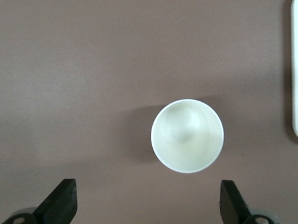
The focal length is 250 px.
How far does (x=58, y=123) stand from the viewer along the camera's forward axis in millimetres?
341

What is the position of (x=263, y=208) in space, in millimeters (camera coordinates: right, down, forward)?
(164, 139, 348)

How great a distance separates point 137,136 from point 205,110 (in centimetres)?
10.7

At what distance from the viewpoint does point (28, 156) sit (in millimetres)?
346

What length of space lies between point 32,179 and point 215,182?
0.25m

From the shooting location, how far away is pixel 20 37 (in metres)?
0.33

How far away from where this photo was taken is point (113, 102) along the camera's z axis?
0.34 meters

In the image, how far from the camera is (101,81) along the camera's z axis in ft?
1.09

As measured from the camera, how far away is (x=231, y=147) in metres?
0.34

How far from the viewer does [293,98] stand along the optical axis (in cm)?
32.6

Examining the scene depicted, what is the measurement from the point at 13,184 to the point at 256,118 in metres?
0.35

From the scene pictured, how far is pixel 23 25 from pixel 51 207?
28.4cm

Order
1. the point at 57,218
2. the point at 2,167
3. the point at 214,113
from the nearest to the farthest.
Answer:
1. the point at 57,218
2. the point at 214,113
3. the point at 2,167

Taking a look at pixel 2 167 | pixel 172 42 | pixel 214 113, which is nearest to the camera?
pixel 214 113

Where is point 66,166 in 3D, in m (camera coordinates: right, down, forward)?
(-0.113, 0.074, 0.347)

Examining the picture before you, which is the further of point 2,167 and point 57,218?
point 2,167

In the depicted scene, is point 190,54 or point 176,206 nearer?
point 190,54

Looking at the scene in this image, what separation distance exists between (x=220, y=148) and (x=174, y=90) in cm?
11.2

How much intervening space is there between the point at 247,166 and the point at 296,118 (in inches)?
3.75

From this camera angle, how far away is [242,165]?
0.34 meters

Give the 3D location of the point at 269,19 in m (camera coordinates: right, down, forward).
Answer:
(0.165, -0.127, 0.319)

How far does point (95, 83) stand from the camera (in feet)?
1.09

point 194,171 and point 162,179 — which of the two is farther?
point 162,179
